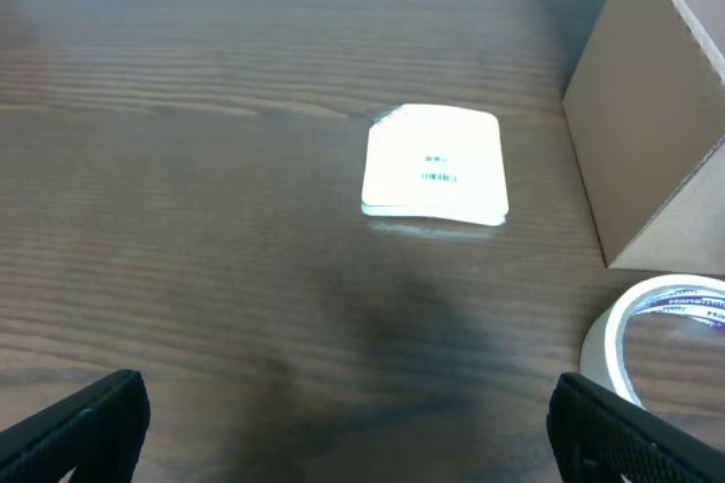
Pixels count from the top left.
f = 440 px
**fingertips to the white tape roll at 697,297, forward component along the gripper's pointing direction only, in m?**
about 0.091 m

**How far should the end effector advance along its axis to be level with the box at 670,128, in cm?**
about 10.9 cm

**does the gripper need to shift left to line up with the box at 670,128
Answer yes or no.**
no

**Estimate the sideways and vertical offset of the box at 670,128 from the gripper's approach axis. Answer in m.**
right: 0.134 m, up: 0.037 m

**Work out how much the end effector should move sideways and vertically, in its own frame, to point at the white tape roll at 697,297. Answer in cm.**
right: 15.8 cm, down: 3.4 cm

